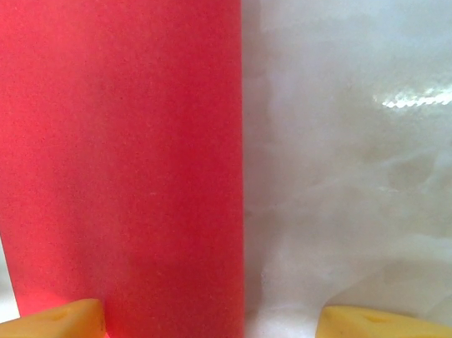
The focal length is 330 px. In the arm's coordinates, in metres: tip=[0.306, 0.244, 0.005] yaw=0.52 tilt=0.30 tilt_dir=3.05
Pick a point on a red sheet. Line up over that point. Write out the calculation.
Red sheet: at (102, 91)
Where the gripper would land: (217, 314)
Error right in the image ≈ -0.026 m
Error up in the image ≈ 0.061 m
Image right, in the arm's axes = (cos(yaw), sin(yaw)) = (cos(0.52), sin(0.52)) = (0.868, 0.497)
Image up, in the arm's axes = (-sin(yaw), cos(yaw)) = (-0.497, 0.868)
Move = error right × image right + error up × image up = -0.026 × (0.868, 0.497) + 0.061 × (-0.497, 0.868) = (-0.053, 0.040) m
Goal = tip + move = (0.306, 0.244) + (-0.053, 0.040) = (0.253, 0.284) m
Length of the move = √((-0.053)² + 0.040²) = 0.066 m
Lined up already (within 0.02 m)? 0.066 ≥ 0.02, so no
